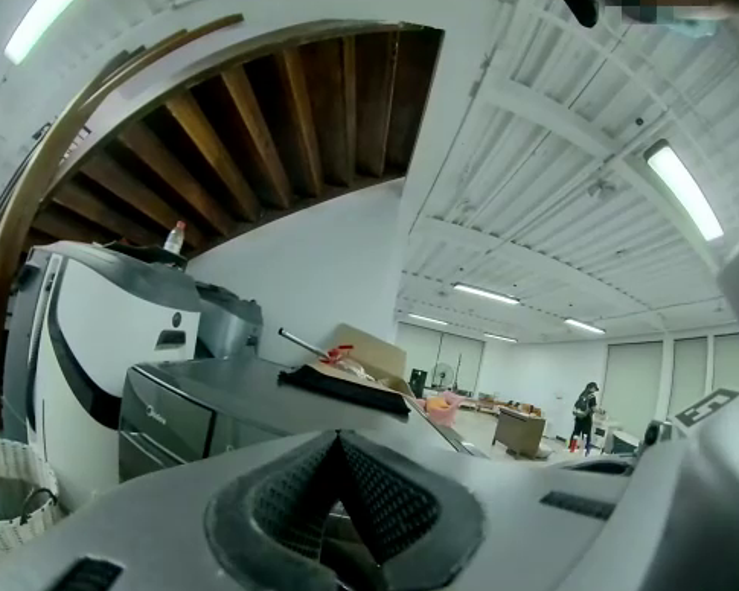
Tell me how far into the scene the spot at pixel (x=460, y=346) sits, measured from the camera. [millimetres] Around 5205 mm.
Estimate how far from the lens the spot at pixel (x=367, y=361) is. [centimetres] Around 155.8 cm.
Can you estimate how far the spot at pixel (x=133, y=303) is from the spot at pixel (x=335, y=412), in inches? Around 24.2 in.
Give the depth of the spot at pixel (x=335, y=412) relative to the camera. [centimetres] Around 40.0 cm.
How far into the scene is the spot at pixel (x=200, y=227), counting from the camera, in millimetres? Around 1566 mm.
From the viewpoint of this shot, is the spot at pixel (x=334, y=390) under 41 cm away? No.
